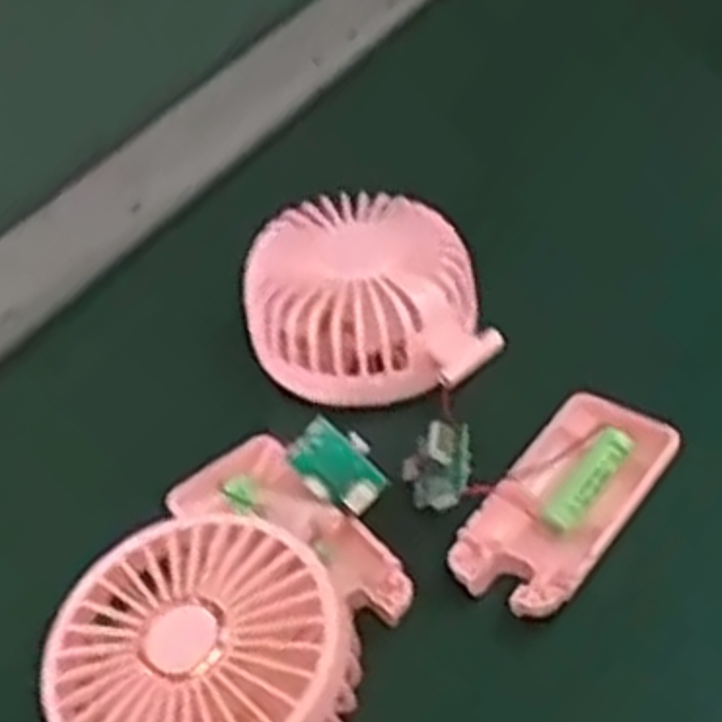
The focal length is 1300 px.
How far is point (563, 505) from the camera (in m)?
0.459
